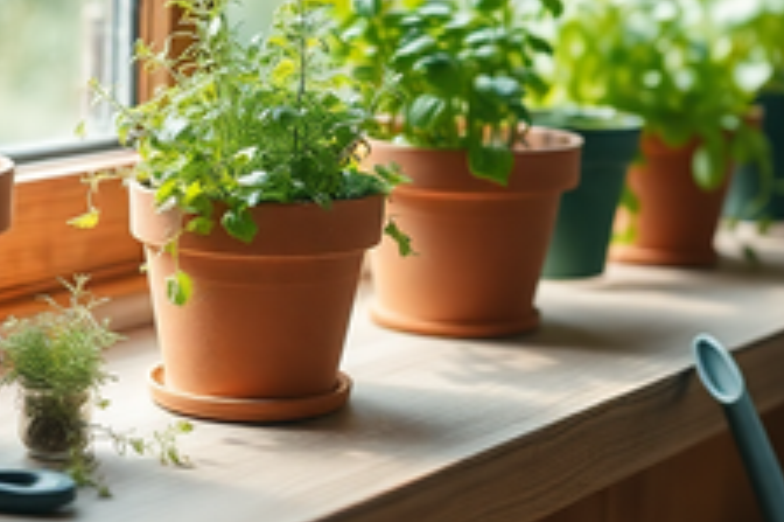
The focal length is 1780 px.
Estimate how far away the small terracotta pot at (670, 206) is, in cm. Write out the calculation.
Opposite edges: (688, 141), (662, 265)
True span ≈ 13.3 cm
Span in pixels = √((688 − 662)² + (265 − 141)²) = 127 px
Depth = focal length × true span / span in pixels = 1780 × 13.3 / 127 = 186.4 cm
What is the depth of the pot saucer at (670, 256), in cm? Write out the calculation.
Opposite edges: (610, 254), (717, 258)
True span ≈ 11.3 cm
Span in pixels = √((717 − 610)² + (258 − 254)²) = 107 px
Depth = focal length × true span / span in pixels = 1780 × 11.3 / 107 = 188.0 cm
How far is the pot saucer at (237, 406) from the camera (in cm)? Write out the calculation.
Opposite edges: (149, 391), (349, 398)
True span ≈ 14.6 cm
Span in pixels = √((349 − 149)² + (398 − 391)²) = 200 px
Depth = focal length × true span / span in pixels = 1780 × 14.6 / 200 = 129.9 cm
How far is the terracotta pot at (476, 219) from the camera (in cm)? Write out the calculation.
Opposite edges: (369, 159), (580, 159)
True span ≈ 18.1 cm
Span in pixels = 580 − 369 = 211 px
Depth = focal length × true span / span in pixels = 1780 × 18.1 / 211 = 152.7 cm
